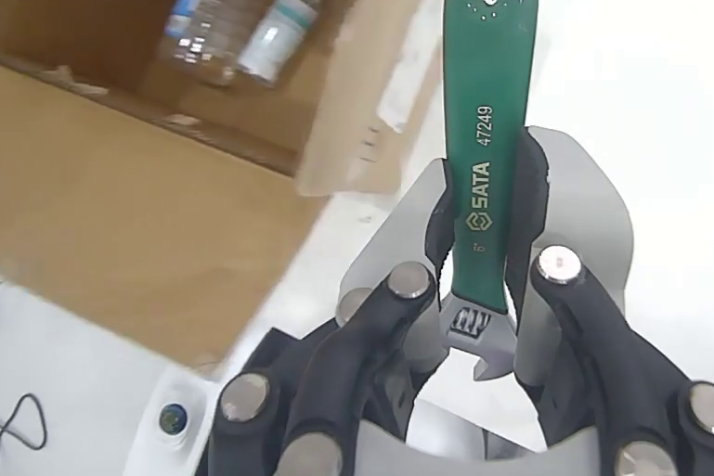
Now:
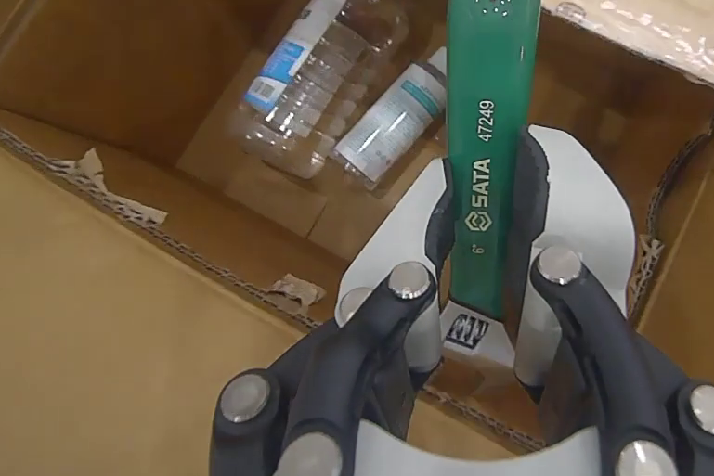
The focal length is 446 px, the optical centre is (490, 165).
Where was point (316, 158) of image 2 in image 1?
[228, 70]
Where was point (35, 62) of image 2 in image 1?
[29, 25]
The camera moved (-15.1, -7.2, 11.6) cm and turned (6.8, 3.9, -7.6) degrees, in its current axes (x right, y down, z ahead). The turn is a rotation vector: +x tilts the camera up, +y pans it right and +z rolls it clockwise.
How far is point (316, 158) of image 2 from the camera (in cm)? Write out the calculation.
Match in image 1: (228, 70)
Lens distortion: small
Without the rotation = (228, 70) rotated by (-6.8, -3.9, 7.6) degrees = (204, 85)
Parallax in x = 204 - 316 = -112 px
Pixels from centre = 204 - 490 = -286 px
Depth = (focal length · move right - pixels from centre · move ahead) / parallax = (446 · (-15.1) - (-286) · 11.6) / (-112) = (-6734.6 - (-3317.6)) / (-112) = -3417 / (-112) = 30.5 cm
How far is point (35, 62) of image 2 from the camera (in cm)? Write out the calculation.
Match in image 1: (29, 25)
Lens distortion: too large to triangulate
Depth by eye ≈ 20.3 cm
